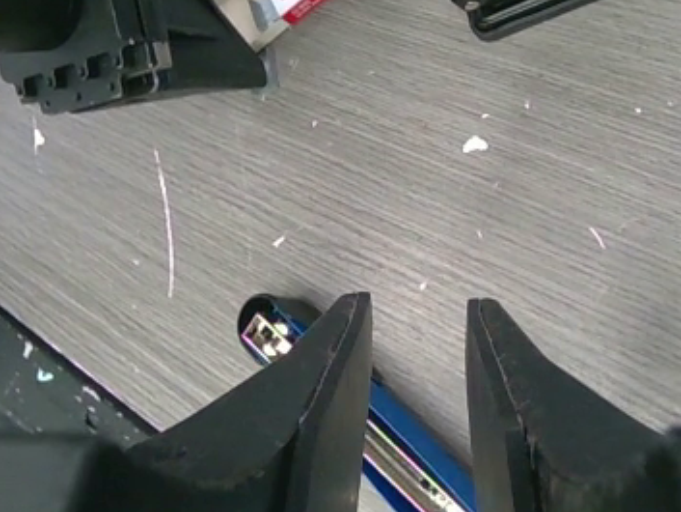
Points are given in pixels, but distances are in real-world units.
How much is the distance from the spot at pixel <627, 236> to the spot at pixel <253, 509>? 24.9 cm
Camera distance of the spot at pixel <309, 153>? 35.7 cm
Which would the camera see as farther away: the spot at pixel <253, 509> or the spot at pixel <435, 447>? The spot at pixel <435, 447>
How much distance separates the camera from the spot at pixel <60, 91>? 30.0 cm
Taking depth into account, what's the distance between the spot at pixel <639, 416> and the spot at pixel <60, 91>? 25.0 cm
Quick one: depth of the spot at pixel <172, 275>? 39.9 cm
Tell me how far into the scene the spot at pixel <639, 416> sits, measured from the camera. 26.9 cm
